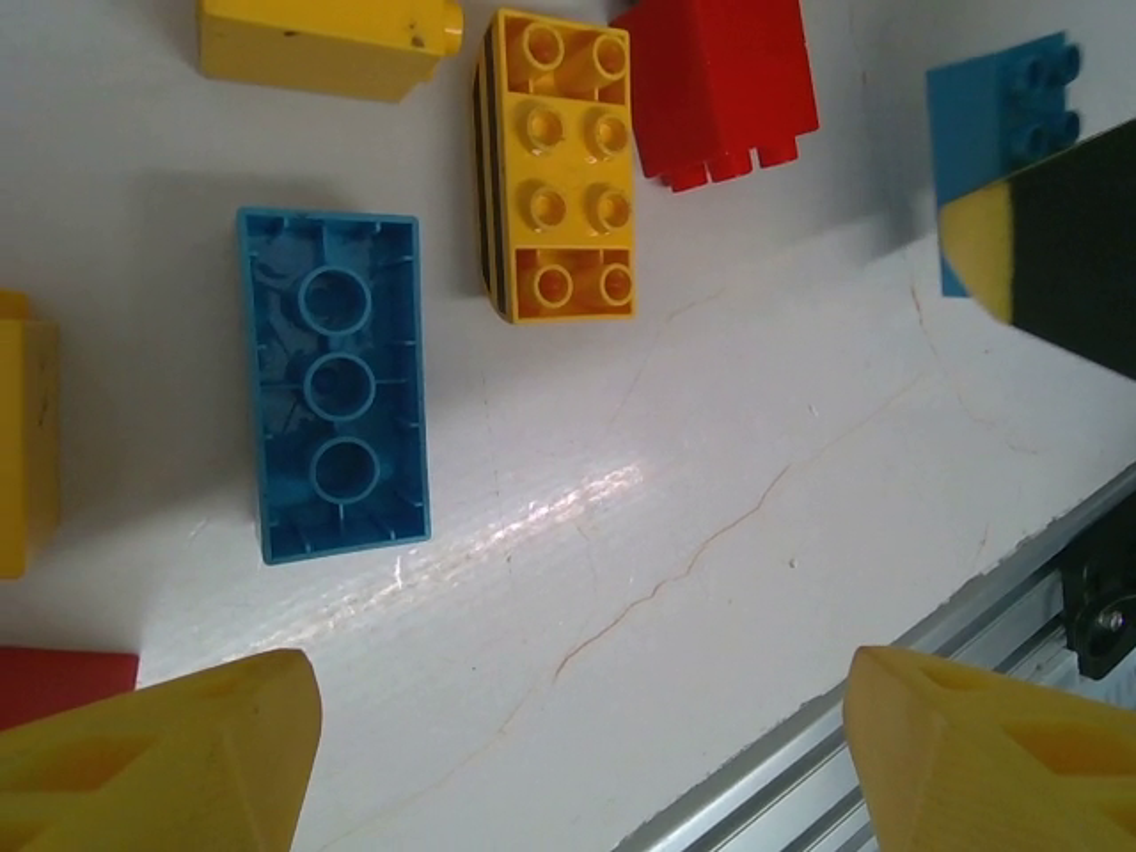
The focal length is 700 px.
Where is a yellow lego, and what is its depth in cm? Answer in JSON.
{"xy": [560, 169], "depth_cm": 15.0}
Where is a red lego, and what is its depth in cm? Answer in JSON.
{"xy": [719, 80], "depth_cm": 15.3}
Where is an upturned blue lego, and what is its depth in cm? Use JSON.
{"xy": [334, 382], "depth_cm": 13.3}
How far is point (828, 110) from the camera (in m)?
0.21
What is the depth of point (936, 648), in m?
0.27
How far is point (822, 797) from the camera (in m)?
0.25
